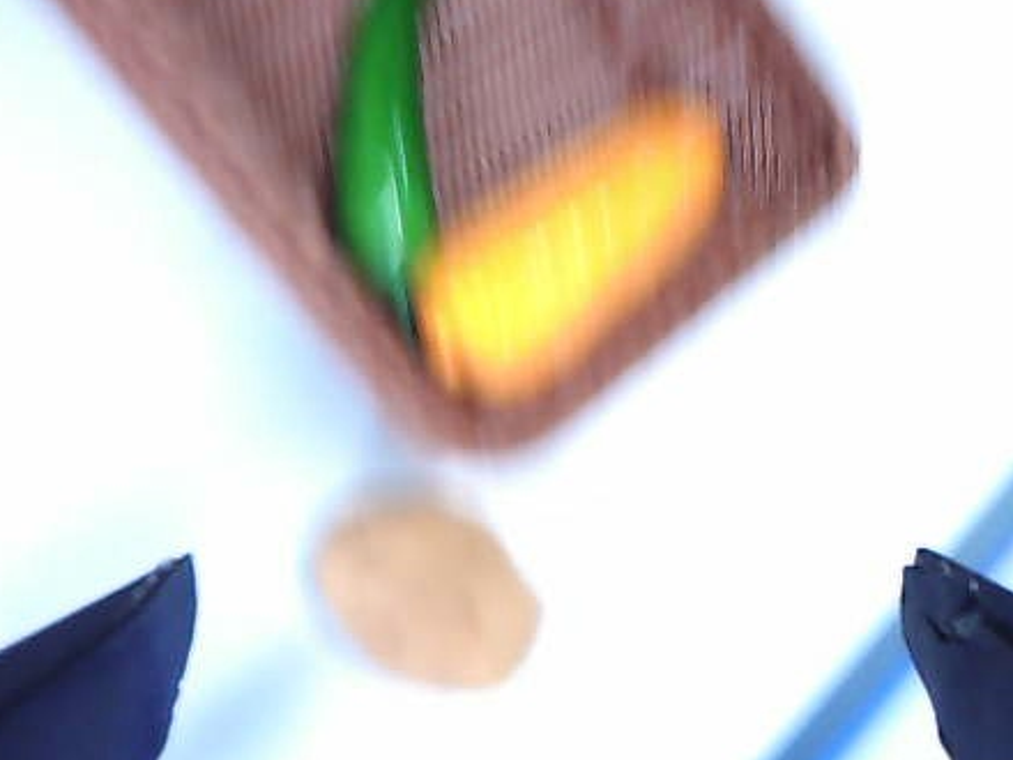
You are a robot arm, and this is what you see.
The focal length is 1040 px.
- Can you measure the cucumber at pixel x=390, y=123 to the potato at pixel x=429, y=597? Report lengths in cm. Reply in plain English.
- The cucumber at pixel x=390, y=123 and the potato at pixel x=429, y=597 sit about 17.3 centimetres from each other.
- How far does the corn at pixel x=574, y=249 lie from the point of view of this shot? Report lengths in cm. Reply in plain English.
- Measured from the camera, the corn at pixel x=574, y=249 is 36.3 centimetres away.
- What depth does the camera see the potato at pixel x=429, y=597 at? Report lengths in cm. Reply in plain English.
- Seen from the camera, the potato at pixel x=429, y=597 lies at a depth of 38.9 centimetres.
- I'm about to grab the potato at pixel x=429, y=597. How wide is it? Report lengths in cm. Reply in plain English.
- The potato at pixel x=429, y=597 is approximately 8.6 centimetres in width.
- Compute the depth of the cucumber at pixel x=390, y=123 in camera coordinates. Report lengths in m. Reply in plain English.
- Looking through the camera, the cucumber at pixel x=390, y=123 is about 0.363 metres away.
